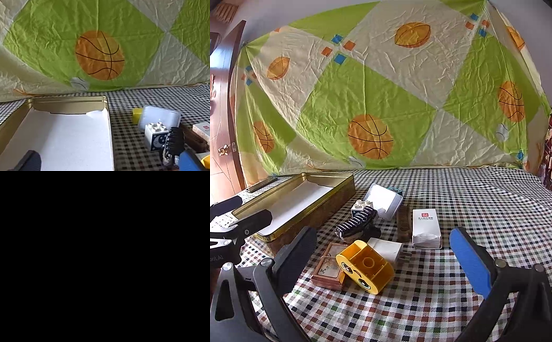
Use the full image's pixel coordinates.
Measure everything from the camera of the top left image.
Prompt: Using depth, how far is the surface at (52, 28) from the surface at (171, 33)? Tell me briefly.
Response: That's roughly 396 mm.

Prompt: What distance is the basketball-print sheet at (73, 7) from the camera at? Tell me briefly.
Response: It's 455 mm away.

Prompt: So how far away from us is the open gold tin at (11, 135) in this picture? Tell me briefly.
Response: I'd say 278 mm.

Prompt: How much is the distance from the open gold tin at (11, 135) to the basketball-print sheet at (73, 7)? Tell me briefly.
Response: It's about 383 mm.

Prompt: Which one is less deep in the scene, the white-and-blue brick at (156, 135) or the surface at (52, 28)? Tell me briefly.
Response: The white-and-blue brick at (156, 135) sits closer.

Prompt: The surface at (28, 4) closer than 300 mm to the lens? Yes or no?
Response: no

